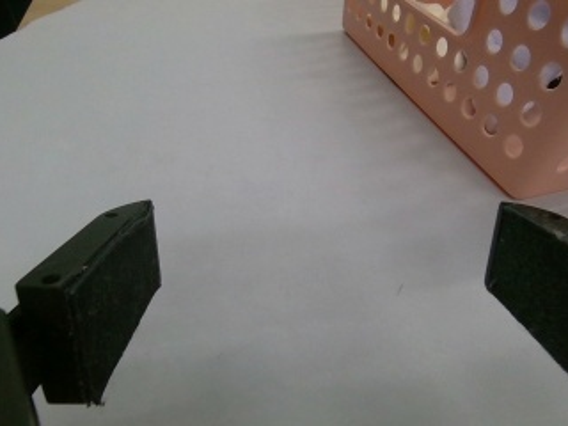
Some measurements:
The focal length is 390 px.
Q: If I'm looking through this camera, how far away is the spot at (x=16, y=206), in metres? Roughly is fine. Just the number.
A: 0.17
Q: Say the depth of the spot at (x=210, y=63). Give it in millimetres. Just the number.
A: 259
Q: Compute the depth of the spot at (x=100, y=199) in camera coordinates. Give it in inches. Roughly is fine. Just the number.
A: 7
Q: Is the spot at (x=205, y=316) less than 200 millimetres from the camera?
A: Yes.
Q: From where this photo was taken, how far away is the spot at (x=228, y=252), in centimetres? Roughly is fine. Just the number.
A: 15
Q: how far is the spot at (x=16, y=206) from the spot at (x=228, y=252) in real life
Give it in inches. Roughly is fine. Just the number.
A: 4
